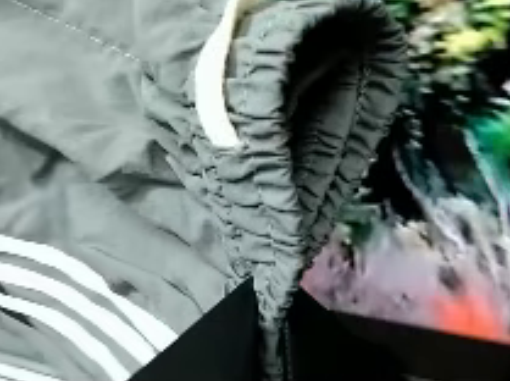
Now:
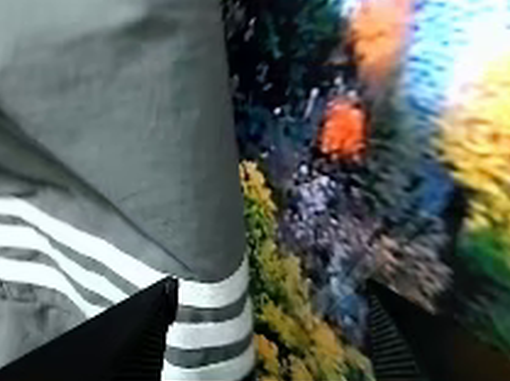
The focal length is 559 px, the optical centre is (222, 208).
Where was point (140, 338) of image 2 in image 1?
on the gripper
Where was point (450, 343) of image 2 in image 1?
on the gripper
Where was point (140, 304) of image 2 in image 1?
on the gripper
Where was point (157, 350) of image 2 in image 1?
on the gripper
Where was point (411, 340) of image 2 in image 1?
on the gripper
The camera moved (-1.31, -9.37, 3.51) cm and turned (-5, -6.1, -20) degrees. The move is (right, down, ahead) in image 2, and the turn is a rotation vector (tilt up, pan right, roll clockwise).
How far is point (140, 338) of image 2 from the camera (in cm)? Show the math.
In image 1: it moves with the camera, so can't triangulate
Estimated depth ≈ 13.3 cm
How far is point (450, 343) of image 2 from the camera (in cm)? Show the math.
In image 1: it moves with the camera, so can't triangulate
Estimated depth ≈ 12.0 cm
